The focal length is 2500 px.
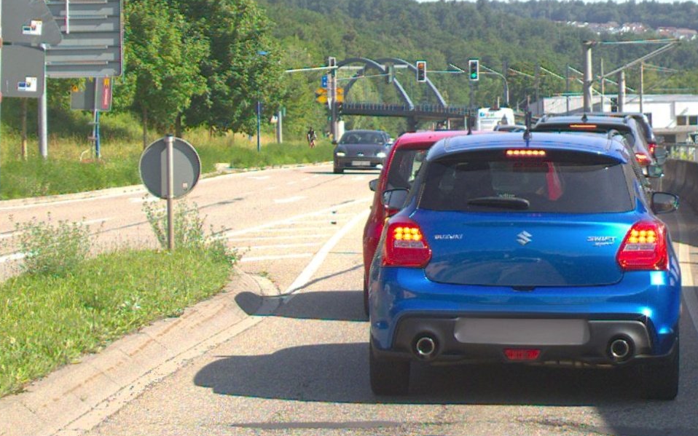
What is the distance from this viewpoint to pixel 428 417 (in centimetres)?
1292

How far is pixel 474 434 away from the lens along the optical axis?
1193 cm

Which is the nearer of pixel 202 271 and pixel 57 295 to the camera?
pixel 57 295

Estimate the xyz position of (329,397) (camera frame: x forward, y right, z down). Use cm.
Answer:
(1361, -10, 97)

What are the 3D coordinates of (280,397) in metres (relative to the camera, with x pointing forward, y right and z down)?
(13.50, -0.37, 0.96)

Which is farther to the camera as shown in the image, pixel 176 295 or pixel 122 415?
pixel 176 295

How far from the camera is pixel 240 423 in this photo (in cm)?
1238

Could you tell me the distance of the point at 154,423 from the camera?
487 inches

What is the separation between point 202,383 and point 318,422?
1738 mm

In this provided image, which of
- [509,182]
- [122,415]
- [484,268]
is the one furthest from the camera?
[509,182]

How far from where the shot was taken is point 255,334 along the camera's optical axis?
17.3m

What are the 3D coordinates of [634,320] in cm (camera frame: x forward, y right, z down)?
(1338, 153, 55)

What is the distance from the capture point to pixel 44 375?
42.8ft

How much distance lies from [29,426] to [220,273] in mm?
8779

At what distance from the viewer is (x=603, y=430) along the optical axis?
40.3ft

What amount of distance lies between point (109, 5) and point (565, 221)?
56.5 meters

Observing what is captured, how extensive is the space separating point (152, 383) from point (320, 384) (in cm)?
95

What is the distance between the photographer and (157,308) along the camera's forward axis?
55.6 ft

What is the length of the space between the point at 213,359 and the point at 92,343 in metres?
1.00

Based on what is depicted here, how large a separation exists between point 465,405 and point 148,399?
1.69m

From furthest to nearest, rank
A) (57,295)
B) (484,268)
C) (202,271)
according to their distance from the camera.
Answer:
(202,271) > (57,295) > (484,268)

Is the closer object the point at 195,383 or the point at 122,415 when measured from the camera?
the point at 122,415

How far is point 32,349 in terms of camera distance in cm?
1386
